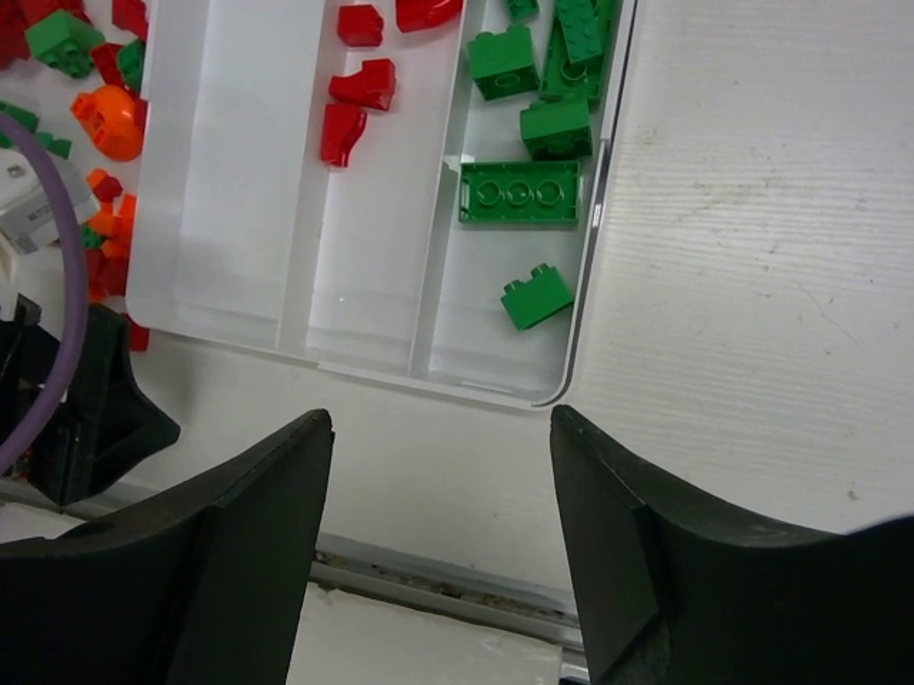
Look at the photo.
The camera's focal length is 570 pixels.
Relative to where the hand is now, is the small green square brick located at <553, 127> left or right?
Right.
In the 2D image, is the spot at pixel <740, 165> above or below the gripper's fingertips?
Above.
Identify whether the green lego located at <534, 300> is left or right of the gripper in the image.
Right.
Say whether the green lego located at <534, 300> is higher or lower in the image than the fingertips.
Higher.
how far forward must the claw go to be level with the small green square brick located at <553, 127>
~6.4 inches.
